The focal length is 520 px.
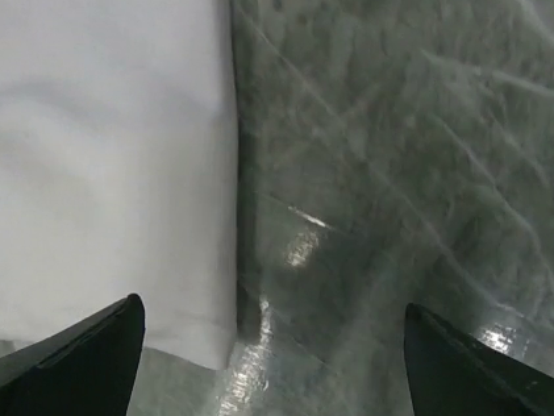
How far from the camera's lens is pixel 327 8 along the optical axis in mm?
213

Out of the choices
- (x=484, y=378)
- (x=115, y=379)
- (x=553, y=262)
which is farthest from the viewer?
(x=553, y=262)

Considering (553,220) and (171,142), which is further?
(171,142)

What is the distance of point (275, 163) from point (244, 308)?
6.2cm

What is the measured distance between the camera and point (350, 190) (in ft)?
0.681

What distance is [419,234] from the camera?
20.0 cm

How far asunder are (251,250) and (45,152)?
3.71 inches

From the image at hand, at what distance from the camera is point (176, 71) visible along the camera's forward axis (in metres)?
0.212

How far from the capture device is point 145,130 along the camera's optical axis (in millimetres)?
210

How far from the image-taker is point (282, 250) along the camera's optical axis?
8.40 inches

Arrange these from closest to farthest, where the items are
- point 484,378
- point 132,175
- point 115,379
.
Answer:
point 484,378 → point 115,379 → point 132,175

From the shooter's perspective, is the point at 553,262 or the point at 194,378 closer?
the point at 553,262

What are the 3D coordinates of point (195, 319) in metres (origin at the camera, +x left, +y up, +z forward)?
(0.033, -0.045, 0.208)

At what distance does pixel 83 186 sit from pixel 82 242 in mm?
23

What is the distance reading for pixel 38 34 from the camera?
0.736 feet

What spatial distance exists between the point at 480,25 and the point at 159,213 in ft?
0.470

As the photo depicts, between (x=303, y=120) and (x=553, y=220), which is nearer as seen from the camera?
(x=553, y=220)

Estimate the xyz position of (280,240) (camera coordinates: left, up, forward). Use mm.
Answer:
(-2, -14, 214)

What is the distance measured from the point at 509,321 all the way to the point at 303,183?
0.097m

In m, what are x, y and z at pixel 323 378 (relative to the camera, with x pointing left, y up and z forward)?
(-0.019, -0.070, 0.206)

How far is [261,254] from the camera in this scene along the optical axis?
21.5 centimetres

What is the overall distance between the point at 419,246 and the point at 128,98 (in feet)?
0.427

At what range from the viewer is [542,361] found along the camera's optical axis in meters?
0.186
